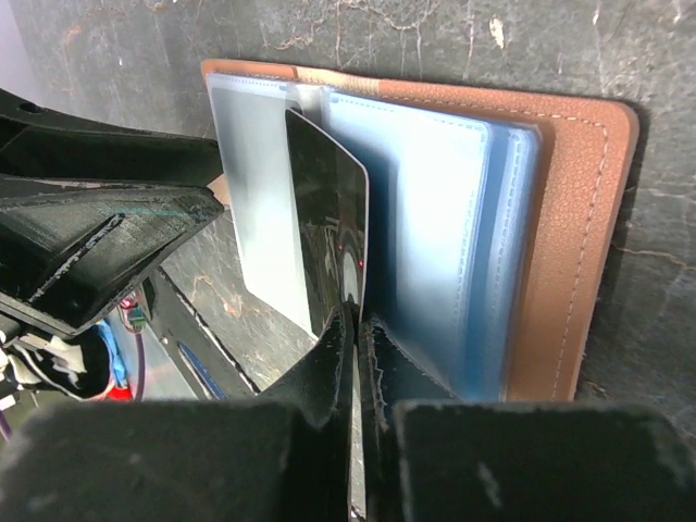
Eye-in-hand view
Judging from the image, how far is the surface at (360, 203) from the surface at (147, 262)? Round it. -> 11 centimeters
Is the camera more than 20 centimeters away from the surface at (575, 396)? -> no
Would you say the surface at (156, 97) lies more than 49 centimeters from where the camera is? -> no
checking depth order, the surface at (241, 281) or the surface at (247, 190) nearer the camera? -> the surface at (247, 190)
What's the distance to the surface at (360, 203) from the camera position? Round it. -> 12 centimeters
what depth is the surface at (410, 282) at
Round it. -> 12 centimeters
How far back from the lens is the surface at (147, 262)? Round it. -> 19 centimeters
